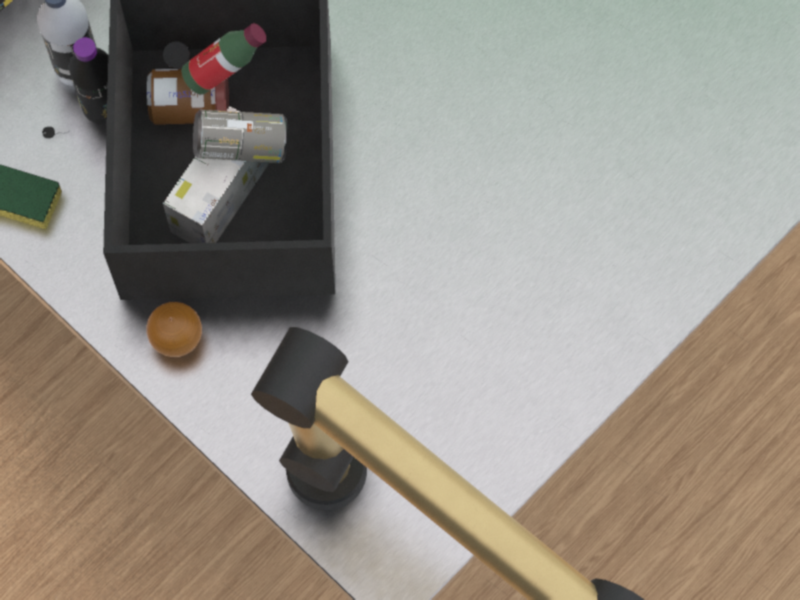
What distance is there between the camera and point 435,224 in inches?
109.91

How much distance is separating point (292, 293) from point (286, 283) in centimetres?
3.9

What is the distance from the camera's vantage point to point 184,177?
270.3cm

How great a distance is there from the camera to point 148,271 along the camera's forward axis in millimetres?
2655

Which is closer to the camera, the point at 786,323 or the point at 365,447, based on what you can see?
the point at 365,447

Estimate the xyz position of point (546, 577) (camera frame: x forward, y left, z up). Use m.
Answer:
(2.275, -0.169, -0.320)

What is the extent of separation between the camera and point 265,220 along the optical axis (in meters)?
2.791

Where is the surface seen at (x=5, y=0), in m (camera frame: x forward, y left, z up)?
(3.211, 0.641, 0.487)

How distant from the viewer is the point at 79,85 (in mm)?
2746

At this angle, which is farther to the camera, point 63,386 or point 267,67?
point 63,386

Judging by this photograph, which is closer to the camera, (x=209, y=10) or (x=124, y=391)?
(x=209, y=10)

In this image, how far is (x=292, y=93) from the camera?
9.394ft

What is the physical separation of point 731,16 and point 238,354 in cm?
88.6

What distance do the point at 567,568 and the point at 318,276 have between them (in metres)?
0.609

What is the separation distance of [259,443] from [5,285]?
109.2cm

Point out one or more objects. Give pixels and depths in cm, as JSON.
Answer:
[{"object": "bottle", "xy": [90, 79], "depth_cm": 272.9}, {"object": "can", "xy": [240, 136], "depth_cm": 266.1}]

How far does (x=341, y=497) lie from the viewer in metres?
2.612

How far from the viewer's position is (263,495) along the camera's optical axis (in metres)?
2.649
